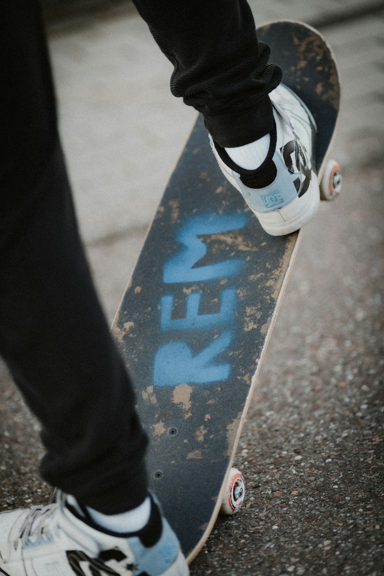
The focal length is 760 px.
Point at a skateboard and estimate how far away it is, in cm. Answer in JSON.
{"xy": [213, 303], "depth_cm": 103.2}
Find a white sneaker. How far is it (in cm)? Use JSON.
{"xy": [281, 169], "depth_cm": 93.7}
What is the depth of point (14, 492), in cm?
103.9
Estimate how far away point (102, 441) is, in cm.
69.9
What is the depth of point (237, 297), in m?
1.023
